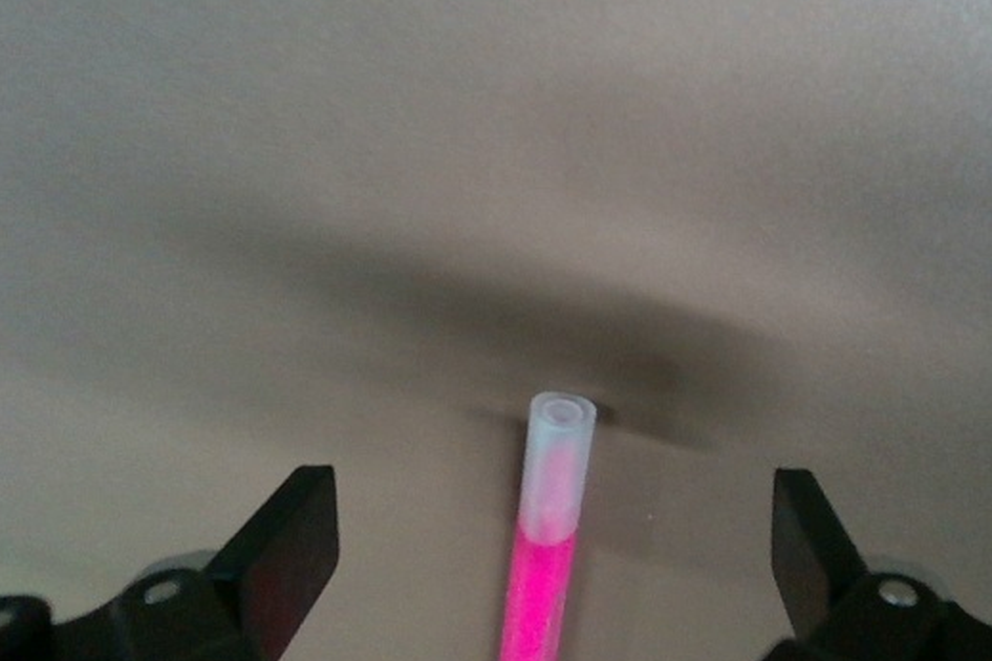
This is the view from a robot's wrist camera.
The camera is separated from the pink marker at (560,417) by 178 millimeters.
The sideways and vertical offset from the gripper's axis to the pink marker is 0 millimeters right and 17 millimeters up.
